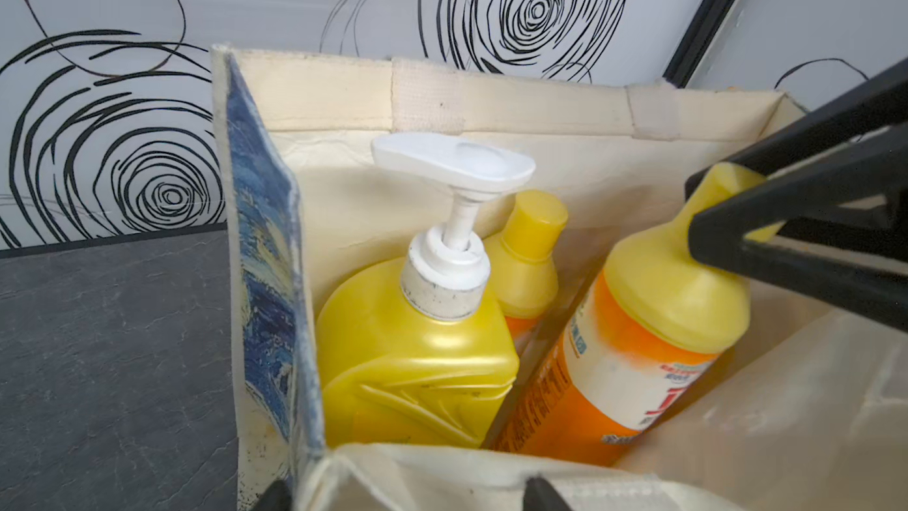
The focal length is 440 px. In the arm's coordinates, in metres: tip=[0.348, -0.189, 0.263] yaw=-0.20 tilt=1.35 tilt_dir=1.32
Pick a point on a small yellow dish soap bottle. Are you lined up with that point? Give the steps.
Small yellow dish soap bottle: at (660, 311)
Where the gripper would land if lowered straight down: below the picture
Offset right in the picture ≈ 0.092 m
Offset up in the picture ≈ 0.066 m
Picture right, in the arm's axes = (cos(yaw), sin(yaw)) = (cos(-0.20), sin(-0.20)) = (0.980, -0.199)
Picture up, in the arm's axes = (-sin(yaw), cos(yaw)) = (0.199, 0.980)
Move = offset right × picture right + offset up × picture up = 0.092 × (0.980, -0.199) + 0.066 × (0.199, 0.980) = (0.103, 0.046) m
New position = tip + move = (0.348, -0.189) + (0.103, 0.046) = (0.451, -0.143) m
Length of the move = √(0.103² + 0.046²) = 0.113 m
Lined up (within 0.02 m)? 0.113 ≥ 0.02, so no
